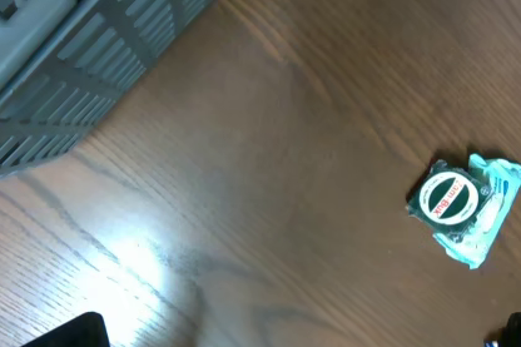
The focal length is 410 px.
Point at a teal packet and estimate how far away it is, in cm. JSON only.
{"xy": [461, 201], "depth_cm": 41.0}
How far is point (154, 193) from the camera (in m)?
0.388
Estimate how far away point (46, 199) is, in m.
0.371
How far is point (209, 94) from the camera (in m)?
0.390
